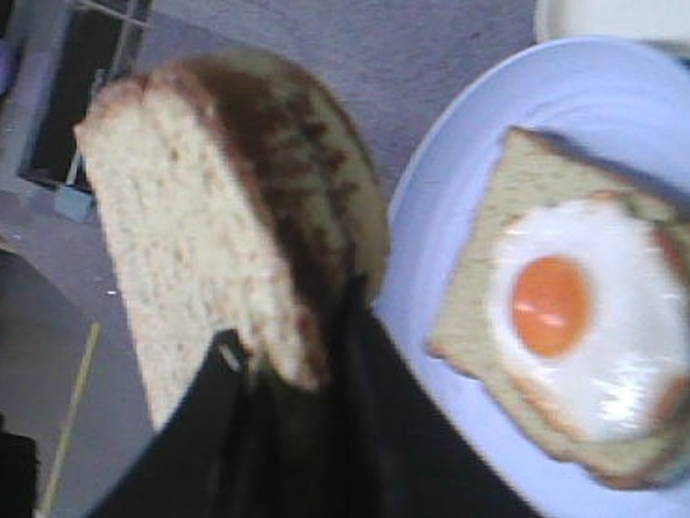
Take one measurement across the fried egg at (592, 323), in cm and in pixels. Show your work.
Actual size ≈ 8.8 cm
Endpoints: (564, 202), (620, 438)
Apparent size = sqrt((620 - 564)^2 + (438 - 202)^2) = 243 px
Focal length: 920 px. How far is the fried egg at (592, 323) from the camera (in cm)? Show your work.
Distance = focal length * actual size / apparent size = 920 * 8.8 / 243 = 33.3 cm
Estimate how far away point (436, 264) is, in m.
0.450
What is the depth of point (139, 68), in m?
1.074
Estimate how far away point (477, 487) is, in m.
0.076
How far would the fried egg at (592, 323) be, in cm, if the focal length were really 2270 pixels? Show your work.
Distance = focal length * actual size / apparent size = 2270 * 8.8 / 243 = 82.2 cm
